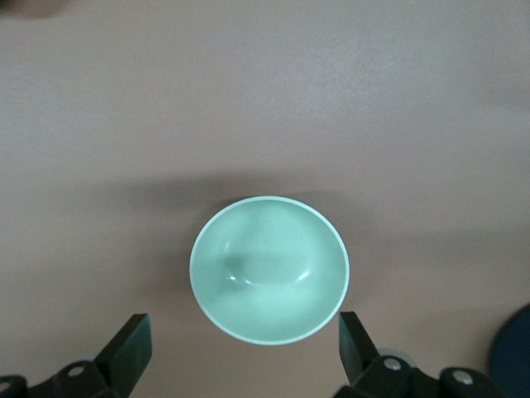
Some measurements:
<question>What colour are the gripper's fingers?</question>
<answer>black</answer>
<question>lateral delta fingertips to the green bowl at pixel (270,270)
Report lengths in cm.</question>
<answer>Right: 1.6 cm.</answer>
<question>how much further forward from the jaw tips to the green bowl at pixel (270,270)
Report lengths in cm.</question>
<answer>15.3 cm.</answer>
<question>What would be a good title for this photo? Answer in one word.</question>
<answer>Bowl</answer>
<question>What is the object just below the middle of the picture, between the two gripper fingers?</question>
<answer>It is a pale green bowl.</answer>
